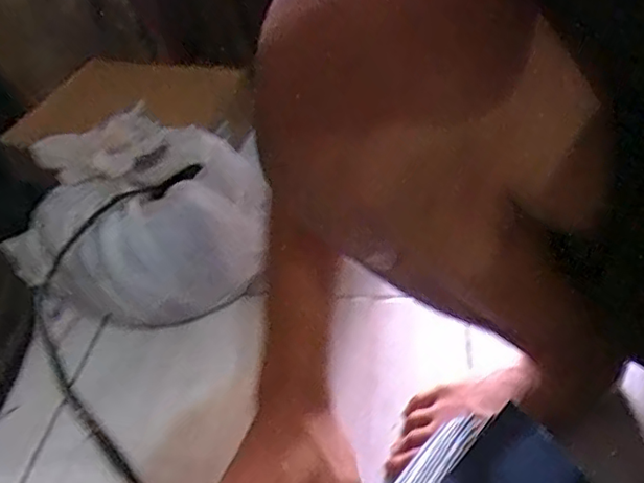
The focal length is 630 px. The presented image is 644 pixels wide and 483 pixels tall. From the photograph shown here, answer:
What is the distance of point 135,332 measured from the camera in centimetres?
67.5

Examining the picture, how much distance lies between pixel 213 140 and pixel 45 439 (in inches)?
12.70

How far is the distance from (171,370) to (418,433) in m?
0.254

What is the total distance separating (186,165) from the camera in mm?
639

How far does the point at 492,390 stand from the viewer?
529mm

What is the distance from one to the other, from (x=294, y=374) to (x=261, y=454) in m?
0.052

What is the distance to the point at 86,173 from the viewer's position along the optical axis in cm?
62.3

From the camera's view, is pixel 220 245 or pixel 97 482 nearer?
pixel 97 482

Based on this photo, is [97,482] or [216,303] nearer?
[97,482]

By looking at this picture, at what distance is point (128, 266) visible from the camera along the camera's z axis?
0.584 metres

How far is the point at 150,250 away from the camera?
59.1 centimetres

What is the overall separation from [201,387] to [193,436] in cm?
4.9

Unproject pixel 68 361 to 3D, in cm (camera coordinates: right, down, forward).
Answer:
(-25.9, 12.2, 64.9)

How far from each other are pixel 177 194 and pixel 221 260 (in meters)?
0.079

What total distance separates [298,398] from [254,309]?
0.279m

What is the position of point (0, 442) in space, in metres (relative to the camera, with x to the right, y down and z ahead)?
(-0.293, 0.184, 0.581)

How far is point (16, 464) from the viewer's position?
1.878 ft

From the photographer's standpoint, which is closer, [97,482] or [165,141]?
[97,482]

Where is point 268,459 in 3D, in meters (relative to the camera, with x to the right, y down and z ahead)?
(-0.032, 0.129, 0.371)

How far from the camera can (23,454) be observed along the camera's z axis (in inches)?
22.80

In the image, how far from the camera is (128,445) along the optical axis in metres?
0.571
